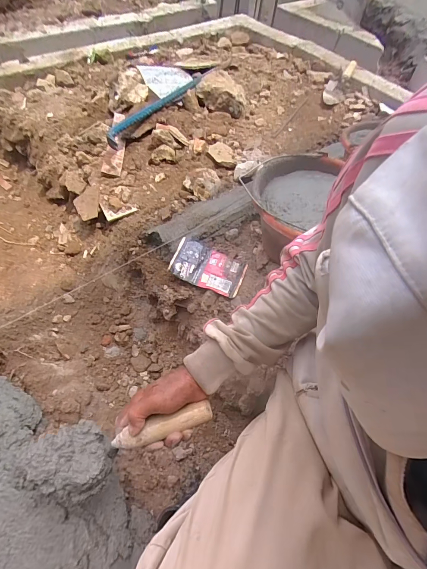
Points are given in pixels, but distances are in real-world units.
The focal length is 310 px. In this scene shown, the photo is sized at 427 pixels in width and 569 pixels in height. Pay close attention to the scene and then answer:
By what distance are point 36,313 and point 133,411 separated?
54.6 cm

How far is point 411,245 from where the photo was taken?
11.4 cm

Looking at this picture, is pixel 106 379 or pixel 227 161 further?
pixel 227 161

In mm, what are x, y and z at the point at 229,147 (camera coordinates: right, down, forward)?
(48, -415, 931)

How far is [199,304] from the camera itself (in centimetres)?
66.9

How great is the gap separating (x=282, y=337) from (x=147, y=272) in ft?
1.278

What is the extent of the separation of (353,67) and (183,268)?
1.231 metres

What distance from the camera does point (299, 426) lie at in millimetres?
360

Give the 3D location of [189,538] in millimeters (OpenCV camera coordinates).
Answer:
(-22, 228, 275)

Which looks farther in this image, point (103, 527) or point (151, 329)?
point (151, 329)

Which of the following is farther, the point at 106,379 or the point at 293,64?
the point at 293,64

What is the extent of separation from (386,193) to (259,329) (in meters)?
0.305

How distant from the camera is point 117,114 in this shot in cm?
94.9

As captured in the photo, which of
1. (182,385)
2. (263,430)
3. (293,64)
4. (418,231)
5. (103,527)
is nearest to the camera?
(418,231)

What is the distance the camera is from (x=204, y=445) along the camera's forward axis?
0.656 meters

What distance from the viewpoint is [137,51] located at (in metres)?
1.292

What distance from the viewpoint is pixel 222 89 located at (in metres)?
0.996

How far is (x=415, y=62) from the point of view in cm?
156.4

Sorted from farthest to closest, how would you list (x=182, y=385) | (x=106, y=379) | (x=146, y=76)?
(x=146, y=76), (x=106, y=379), (x=182, y=385)

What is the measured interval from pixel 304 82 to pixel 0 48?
4.032 ft

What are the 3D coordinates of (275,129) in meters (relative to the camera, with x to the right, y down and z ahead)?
(0.210, -0.521, 1.035)

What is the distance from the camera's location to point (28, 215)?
1003 mm

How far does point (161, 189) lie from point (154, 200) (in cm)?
3.8
